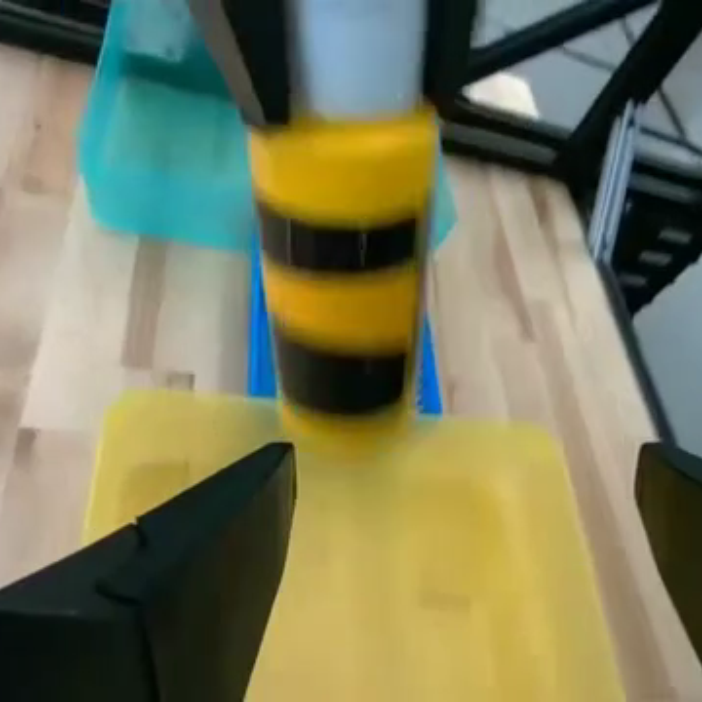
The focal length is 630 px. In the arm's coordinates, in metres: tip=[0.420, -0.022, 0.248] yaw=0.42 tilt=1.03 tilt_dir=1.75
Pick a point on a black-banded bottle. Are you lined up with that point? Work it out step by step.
Black-banded bottle: at (350, 254)
Where the gripper would land if it went straight down: (239, 692)
Offset right in the image ≈ -0.028 m (as if seen from straight overhead; perspective puts the point's pixel right of the landing spot)
Offset up in the image ≈ 0.027 m
Image right, in the arm's axes = (cos(yaw), sin(yaw)) = (cos(0.42), sin(0.42)) = (0.913, 0.408)
Image up, in the arm's axes = (-sin(yaw), cos(yaw)) = (-0.408, 0.913)
Move = offset right × image right + offset up × image up = -0.028 × (0.913, 0.408) + 0.027 × (-0.408, 0.913) = (-0.037, 0.013) m
New position = tip + move = (0.420, -0.022) + (-0.037, 0.013) = (0.383, -0.009) m
Distance to move = √((-0.037)² + 0.013²) = 0.039 m
Lined up (within 0.02 m)? 0.039 ≥ 0.02, so no
